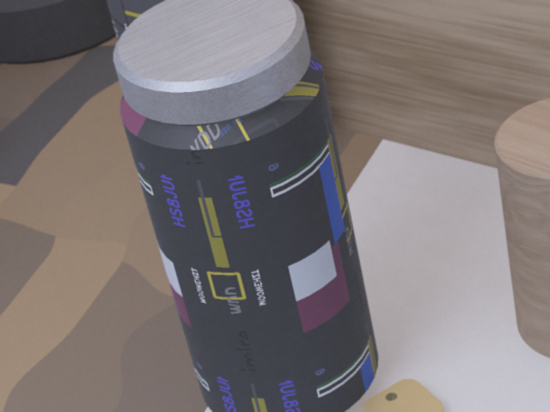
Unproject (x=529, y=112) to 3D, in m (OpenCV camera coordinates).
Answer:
(0.082, -0.030, 0.510)

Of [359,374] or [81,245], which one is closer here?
[359,374]

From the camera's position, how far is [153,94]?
1.470 ft

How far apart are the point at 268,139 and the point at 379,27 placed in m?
0.174

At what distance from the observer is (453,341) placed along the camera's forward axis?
548 mm

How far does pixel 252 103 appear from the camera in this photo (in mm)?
448

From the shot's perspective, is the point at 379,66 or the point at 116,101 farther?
the point at 116,101

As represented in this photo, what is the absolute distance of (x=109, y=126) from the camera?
697 millimetres

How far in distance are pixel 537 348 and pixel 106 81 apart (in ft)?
0.903

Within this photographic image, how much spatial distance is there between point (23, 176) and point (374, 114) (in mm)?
152

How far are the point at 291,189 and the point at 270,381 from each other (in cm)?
7.2

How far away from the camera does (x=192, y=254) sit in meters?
0.480

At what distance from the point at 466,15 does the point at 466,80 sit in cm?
3.0

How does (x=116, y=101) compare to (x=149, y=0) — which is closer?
(x=149, y=0)

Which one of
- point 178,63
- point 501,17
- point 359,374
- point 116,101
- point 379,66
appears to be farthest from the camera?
point 116,101

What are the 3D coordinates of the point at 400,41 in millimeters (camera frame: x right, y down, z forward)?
(48, -63, 611)

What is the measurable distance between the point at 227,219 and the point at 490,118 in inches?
6.87

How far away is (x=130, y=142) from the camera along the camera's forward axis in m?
0.472

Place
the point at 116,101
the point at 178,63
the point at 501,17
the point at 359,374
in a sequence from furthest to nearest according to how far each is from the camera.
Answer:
1. the point at 116,101
2. the point at 501,17
3. the point at 359,374
4. the point at 178,63

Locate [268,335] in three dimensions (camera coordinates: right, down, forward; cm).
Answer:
(-0.2, 4.0, 49.3)

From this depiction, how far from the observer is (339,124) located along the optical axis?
662 mm

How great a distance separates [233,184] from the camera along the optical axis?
45.8 centimetres

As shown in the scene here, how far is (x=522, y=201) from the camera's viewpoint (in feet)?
1.624
